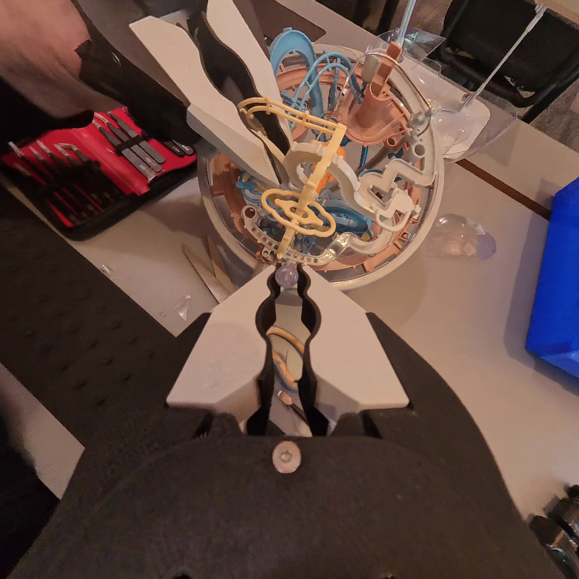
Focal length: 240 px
Need depth of pixel (x=479, y=416) from the camera.
=> 25.1 centimeters.
Tell me the distance from the camera to pixel (x=503, y=81).
=> 102.1 centimeters.
More than 5 centimeters between the camera and pixel (x=242, y=352)? Answer yes or no.
=> Yes.
Compute the norm of the vector from pixel (x=503, y=81) to pixel (x=242, y=352).
=> 159.0 centimeters.
